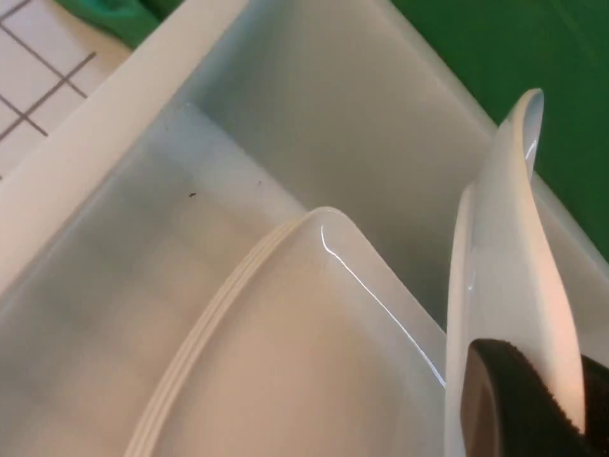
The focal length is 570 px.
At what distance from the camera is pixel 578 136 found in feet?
1.259

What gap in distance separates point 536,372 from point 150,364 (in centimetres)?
24.4

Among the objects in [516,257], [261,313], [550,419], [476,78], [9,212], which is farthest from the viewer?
[476,78]

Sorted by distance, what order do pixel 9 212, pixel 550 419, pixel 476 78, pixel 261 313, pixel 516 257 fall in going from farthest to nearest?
pixel 476 78 > pixel 261 313 > pixel 9 212 > pixel 516 257 > pixel 550 419

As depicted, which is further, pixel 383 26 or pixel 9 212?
pixel 383 26

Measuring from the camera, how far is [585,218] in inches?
16.71

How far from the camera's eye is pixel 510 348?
109mm

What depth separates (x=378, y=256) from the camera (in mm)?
399

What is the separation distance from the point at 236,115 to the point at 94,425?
0.732 ft

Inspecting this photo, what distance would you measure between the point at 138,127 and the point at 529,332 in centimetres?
14.0

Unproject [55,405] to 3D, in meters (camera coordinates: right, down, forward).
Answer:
(-0.115, 0.082, 0.267)

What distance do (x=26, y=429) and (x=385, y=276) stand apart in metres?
0.237

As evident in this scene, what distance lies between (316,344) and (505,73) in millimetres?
209

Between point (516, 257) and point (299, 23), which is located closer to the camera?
point (516, 257)

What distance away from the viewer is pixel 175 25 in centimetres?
22.3

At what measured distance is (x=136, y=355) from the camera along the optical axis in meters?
0.304

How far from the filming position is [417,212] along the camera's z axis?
416mm

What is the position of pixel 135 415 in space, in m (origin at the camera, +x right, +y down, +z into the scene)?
(-0.086, 0.095, 0.291)

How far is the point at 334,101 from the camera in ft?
1.230

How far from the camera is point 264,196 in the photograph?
1.373 feet

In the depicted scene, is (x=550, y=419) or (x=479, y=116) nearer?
(x=550, y=419)

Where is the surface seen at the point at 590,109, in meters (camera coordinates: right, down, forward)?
(0.183, -0.076, 0.369)

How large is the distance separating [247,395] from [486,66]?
9.85 inches
